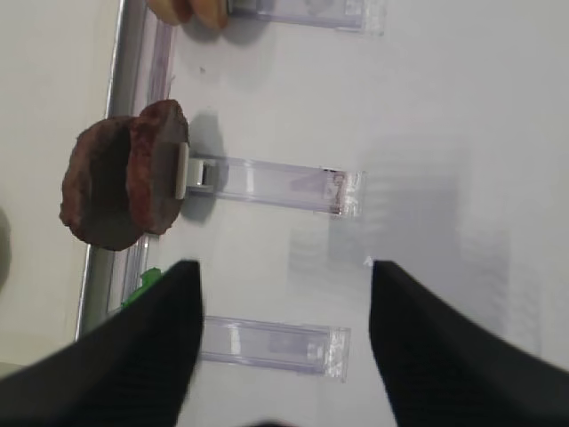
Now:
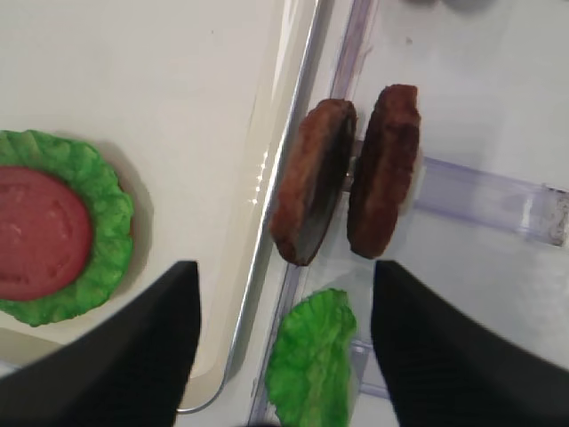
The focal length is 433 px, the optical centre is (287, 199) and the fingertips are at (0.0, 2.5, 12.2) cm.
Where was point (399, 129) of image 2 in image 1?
[139, 128]
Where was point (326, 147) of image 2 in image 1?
[96, 149]
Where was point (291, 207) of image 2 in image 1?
[69, 195]
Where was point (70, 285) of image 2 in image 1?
out of view
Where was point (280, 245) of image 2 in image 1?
[70, 226]
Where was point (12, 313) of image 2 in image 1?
out of view
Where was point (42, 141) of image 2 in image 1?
out of view
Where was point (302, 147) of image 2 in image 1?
[74, 150]
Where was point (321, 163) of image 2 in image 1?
[90, 161]
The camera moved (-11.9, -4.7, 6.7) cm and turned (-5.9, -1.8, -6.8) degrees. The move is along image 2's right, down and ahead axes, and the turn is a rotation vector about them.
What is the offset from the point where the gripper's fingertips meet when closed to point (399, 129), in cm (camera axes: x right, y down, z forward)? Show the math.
In image 1: (139, 128)
Lens distortion: small
Without the rotation = (139, 128) rotated by (5.9, 1.8, 6.8) degrees = (163, 66)
Parallax in x = 163 - 399 = -236 px
Pixels from centre = 163 - 287 = -124 px
Depth = (focal length · move right - pixels from centre · move ahead) / parallax = (433 · (-11.9) - (-124) · 6.7) / (-236) = (-5152.7 - (-830.8)) / (-236) = -4321.9 / (-236) = 18.3 cm
Right of the camera = (x - centre x) · depth / focal length = (399 - 287) · 18.3 / 433 = 4.7 cm
Down from the camera = (y - centre y) · depth / focal length = (129 - 199) · 18.3 / 433 = -3.0 cm
Offset = (right, down, depth) - fingertips = (4.7, -3.0, 18.3) - (0.0, 2.5, 12.2) = (4.7, -5.5, 6.1) cm
Would the fingertips close on that exact spot? no
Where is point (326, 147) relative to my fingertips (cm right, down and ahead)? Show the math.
In image 1: (96, 149)
Lens distortion: small
Without the rotation = (96, 149) rotated by (5.9, 1.8, 6.8) degrees = (118, 82)
Parallax in x = 118 - 326 = -208 px
Pixels from centre = 118 - 287 = -169 px
Depth = (focal length · move right - pixels from centre · move ahead) / parallax = (433 · (-11.9) - (-169) · 6.7) / (-208) = (-5152.7 - (-1132.3)) / (-208) = -4020.4 / (-208) = 19.3 cm
Right of the camera = (x - centre x) · depth / focal length = (326 - 287) · 19.3 / 433 = 1.7 cm
Down from the camera = (y - centre y) · depth / focal length = (147 - 199) · 19.3 / 433 = -2.3 cm
Offset = (right, down, depth) - fingertips = (1.7, -2.3, 19.3) - (0.0, 2.5, 12.2) = (1.7, -4.8, 7.1) cm
Would the fingertips close on that exact spot? no
